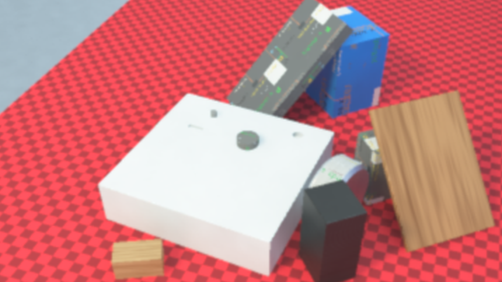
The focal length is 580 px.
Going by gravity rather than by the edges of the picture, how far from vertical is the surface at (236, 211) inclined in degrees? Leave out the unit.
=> 90
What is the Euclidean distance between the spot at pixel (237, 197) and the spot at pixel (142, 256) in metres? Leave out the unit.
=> 0.12
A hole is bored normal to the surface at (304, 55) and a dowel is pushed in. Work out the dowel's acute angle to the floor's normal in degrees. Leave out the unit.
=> 46
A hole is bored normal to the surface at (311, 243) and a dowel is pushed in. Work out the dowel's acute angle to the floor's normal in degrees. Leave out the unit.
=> 90
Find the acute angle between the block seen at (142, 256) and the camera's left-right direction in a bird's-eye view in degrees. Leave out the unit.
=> 6
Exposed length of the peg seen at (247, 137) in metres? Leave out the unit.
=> 0.01
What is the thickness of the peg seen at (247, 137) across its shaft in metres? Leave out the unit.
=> 0.03
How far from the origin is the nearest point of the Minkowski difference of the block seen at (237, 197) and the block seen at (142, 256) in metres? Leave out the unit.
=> 0.02
